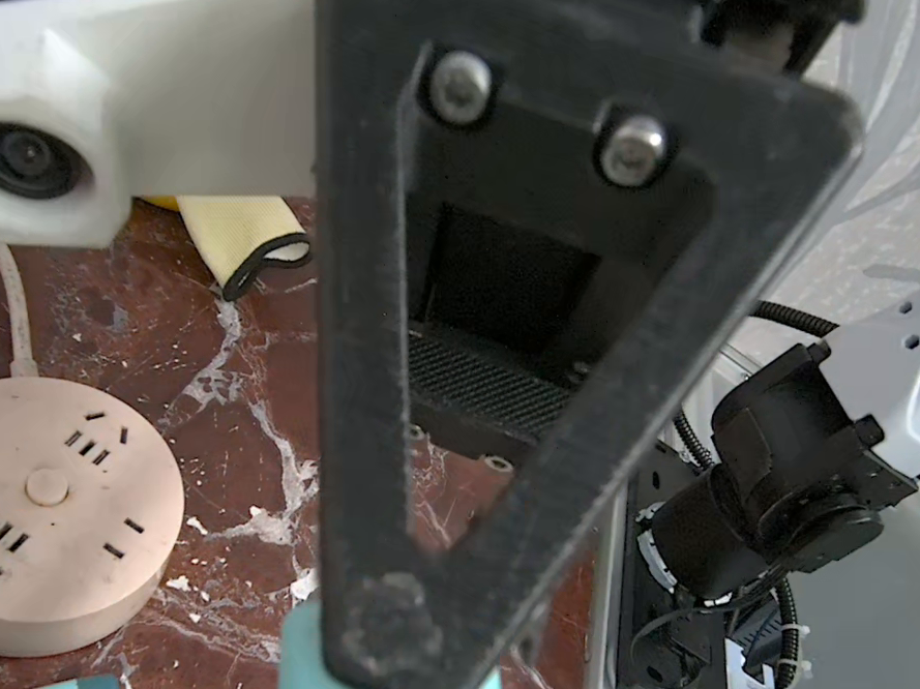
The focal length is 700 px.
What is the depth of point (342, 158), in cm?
7.8
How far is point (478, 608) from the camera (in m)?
0.071
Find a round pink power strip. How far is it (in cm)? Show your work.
Pixel: (34, 521)
Edge pixels: (21, 378), (45, 655)
Span in pixels = √((45 - 21)² + (655 - 378)²) = 278 px
Real span ≈ 10.4 cm
Distance = focal length × real span / span in pixels = 700 × 10.4 / 278 = 26.2 cm
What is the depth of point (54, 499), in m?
0.259
